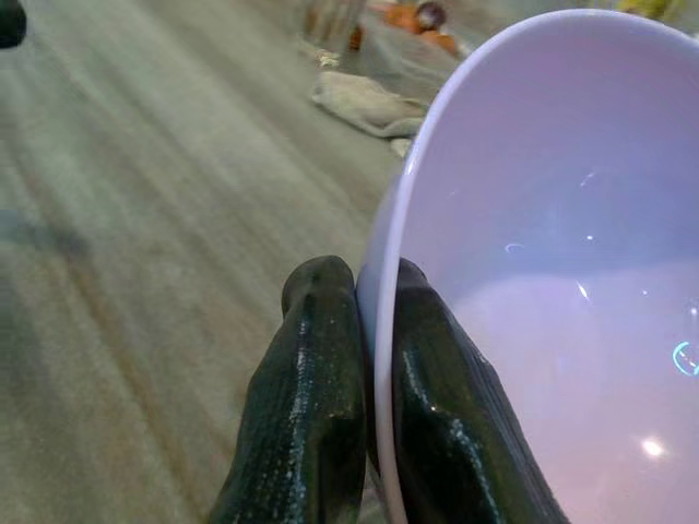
**Question:** What is the distance between the camera and the point at x=35, y=165 in cm? Answer in a sentence.
**Answer:** In camera coordinates, the point at x=35, y=165 has a depth of 22.0 cm.

**Question:** So how much further back is the point at x=225, y=64 than the point at x=424, y=314, then in cm? Answer in a sentence.
**Answer:** The distance from the camera to the point at x=225, y=64 exceeds that to the point at x=424, y=314 by 30.7 cm.

**Question:** Estimate depth: the point at x=163, y=321. In cm, please. Tell me briefly.
**Answer:** The point at x=163, y=321 sits 18.7 cm from the camera.

